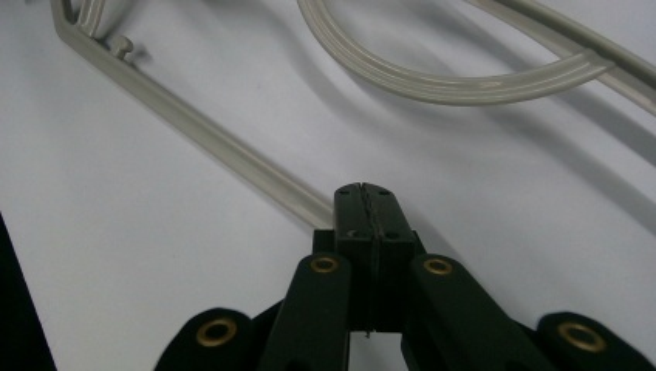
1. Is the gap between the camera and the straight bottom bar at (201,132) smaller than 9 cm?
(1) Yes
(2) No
2
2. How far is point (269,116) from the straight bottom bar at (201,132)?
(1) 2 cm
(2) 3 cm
2
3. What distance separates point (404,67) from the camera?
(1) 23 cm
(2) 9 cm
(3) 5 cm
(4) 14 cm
4
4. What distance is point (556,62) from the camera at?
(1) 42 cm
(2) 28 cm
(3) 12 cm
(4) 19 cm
3
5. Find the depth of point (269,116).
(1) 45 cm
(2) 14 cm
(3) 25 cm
2
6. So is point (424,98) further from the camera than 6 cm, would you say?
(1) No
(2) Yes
2
